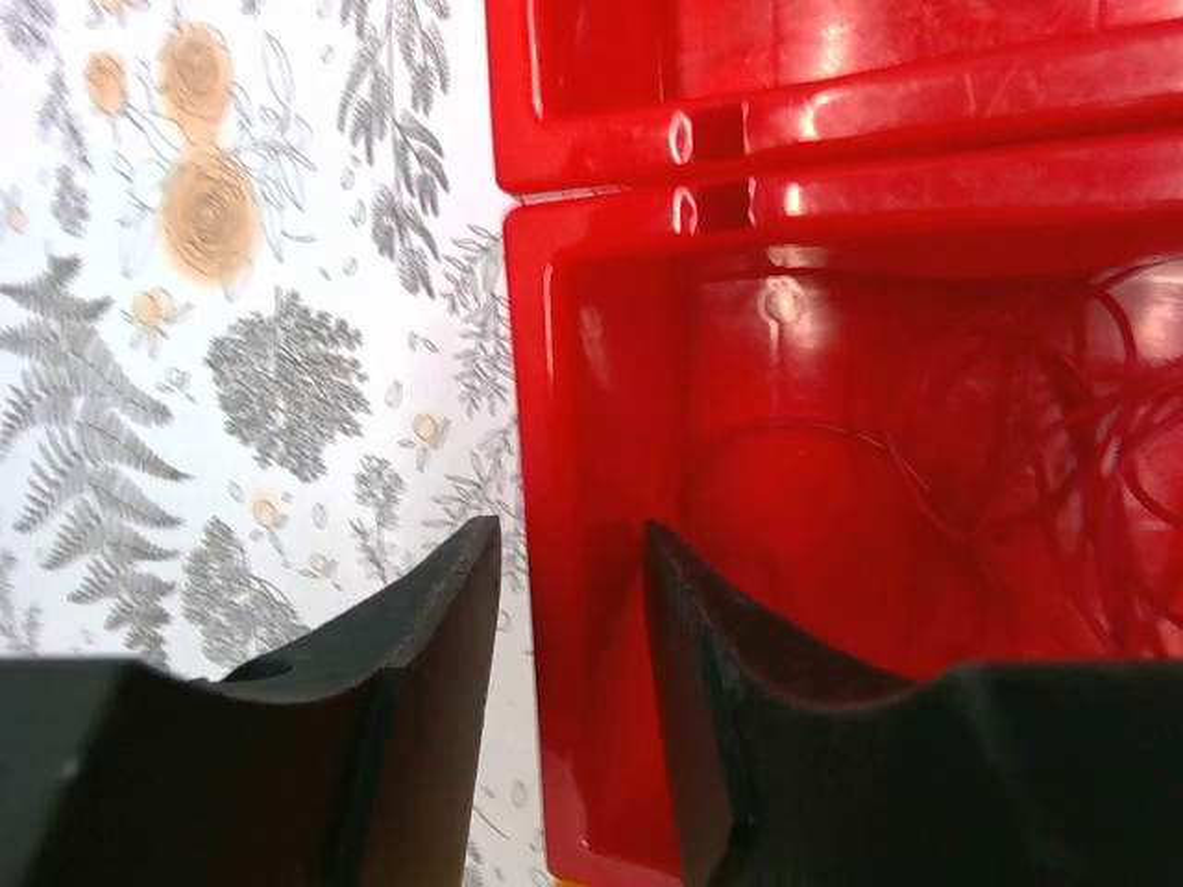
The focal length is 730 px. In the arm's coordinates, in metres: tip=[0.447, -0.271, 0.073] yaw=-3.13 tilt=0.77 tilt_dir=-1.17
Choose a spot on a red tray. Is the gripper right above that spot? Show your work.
Red tray: pixel (890, 383)
Going straight down, the gripper lands at: (570, 537)
Gap right in the picture ≈ 0.061 m
Gap up in the picture ≈ 0.030 m
Picture right, in the arm's axes = (cos(yaw), sin(yaw)) = (cos(-3.13), sin(-3.13)) = (-1.000, -0.012)
Picture up, in the arm's axes = (-sin(yaw), cos(yaw)) = (0.012, -1.000)
Move = gap right * picture right + gap up * picture up = 0.061 * (-1.000, -0.012) + 0.030 * (0.012, -1.000) = (-0.061, -0.031) m
New position = tip + move = (0.447, -0.271) + (-0.061, -0.031) = (0.386, -0.302) m
Distance to move = sqrt((-0.061)^2 + (-0.031)^2) = 0.068 m
Lined up (within 0.02 m)? 0.068 >= 0.02, so no
